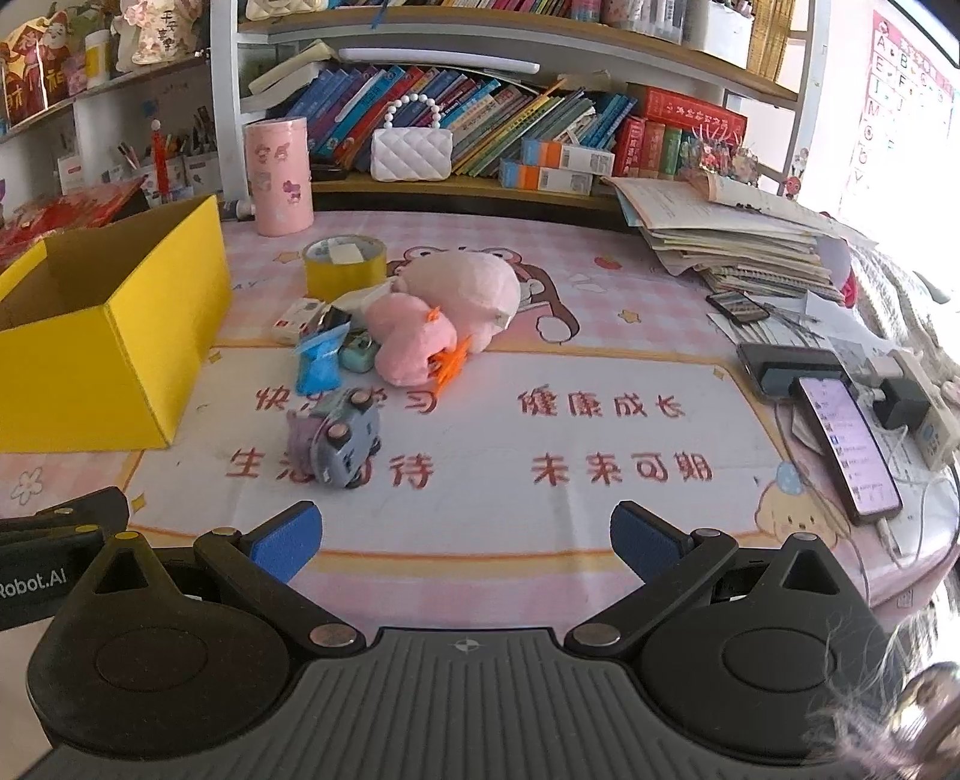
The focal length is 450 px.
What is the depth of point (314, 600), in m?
0.207
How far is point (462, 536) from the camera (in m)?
0.245
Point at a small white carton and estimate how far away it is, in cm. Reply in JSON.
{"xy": [296, 319], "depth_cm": 37.3}
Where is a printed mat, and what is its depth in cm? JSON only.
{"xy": [540, 432], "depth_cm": 30.9}
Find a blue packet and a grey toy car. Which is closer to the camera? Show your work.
Blue packet: at (320, 366), depth ~ 30.8 cm
Grey toy car: at (336, 441), depth ~ 23.8 cm
Comparison: 23.8 < 30.8
Closer to the camera: grey toy car
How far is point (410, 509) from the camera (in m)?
0.256
